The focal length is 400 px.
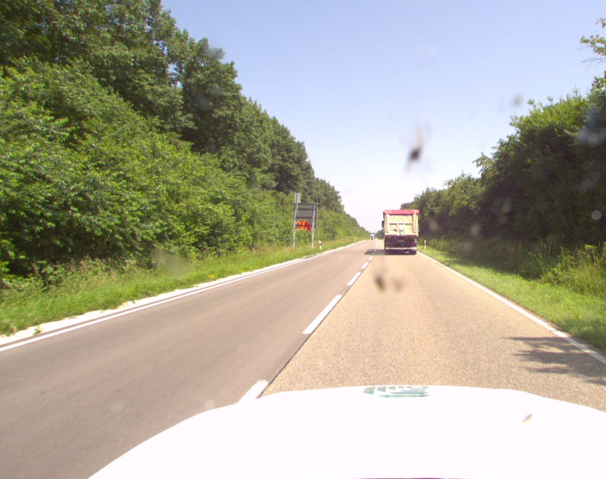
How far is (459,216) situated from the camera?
3618cm

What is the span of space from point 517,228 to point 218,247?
1733cm

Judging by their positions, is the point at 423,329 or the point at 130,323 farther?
the point at 130,323

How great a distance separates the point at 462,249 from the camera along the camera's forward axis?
2602 centimetres

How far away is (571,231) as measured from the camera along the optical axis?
15.1 meters

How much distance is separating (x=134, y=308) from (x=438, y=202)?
174 ft

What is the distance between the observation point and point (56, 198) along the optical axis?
14947 mm

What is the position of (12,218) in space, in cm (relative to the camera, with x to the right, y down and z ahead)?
(-780, -61, 1335)

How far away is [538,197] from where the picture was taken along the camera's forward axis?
52.9 ft

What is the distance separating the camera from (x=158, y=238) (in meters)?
20.3

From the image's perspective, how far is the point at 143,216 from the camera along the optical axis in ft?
59.7

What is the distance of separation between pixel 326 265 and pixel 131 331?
530 inches

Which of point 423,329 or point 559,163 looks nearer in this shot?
point 423,329

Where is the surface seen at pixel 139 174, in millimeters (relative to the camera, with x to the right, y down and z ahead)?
(-6309, -2625, 18250)

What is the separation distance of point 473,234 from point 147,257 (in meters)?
23.8

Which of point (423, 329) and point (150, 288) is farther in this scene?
point (150, 288)

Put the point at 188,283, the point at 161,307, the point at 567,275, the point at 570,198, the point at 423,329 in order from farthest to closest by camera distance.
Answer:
the point at 570,198
the point at 188,283
the point at 567,275
the point at 161,307
the point at 423,329

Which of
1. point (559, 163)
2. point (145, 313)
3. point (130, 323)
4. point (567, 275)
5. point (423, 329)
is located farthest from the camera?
point (559, 163)

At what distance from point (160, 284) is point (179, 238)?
30.4ft

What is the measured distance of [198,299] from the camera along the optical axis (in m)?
10.3

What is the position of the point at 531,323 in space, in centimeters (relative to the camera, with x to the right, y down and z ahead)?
(384, 141, 619)

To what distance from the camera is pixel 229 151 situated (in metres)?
38.2

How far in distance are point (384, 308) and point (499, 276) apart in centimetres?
628
